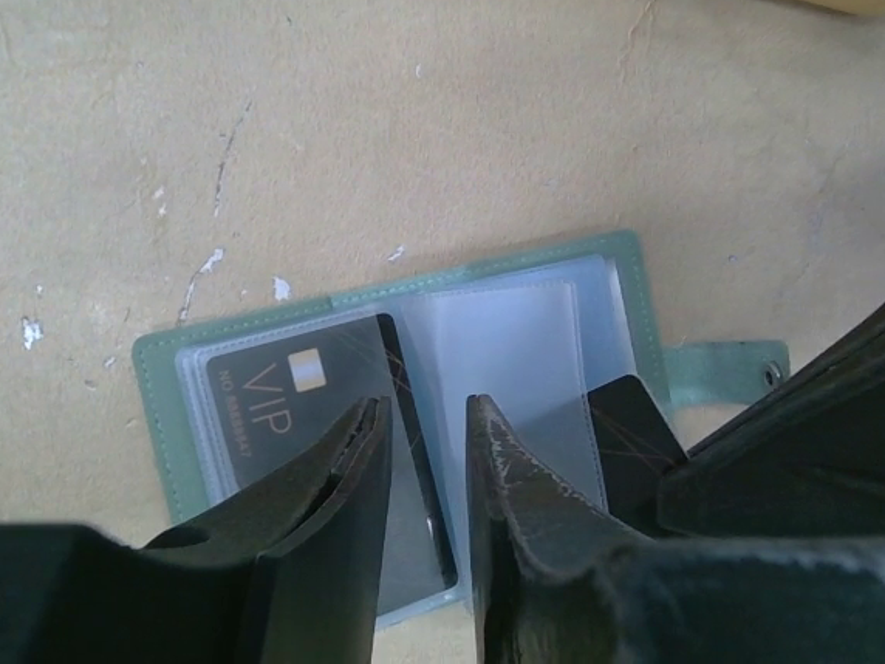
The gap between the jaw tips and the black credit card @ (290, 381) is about 56 mm.
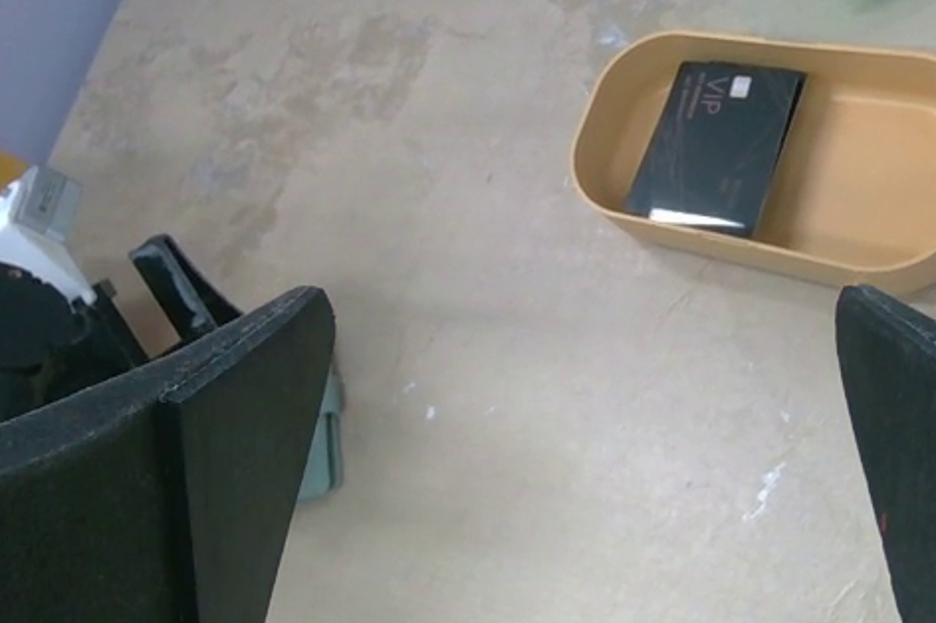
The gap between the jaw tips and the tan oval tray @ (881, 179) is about 280 mm.
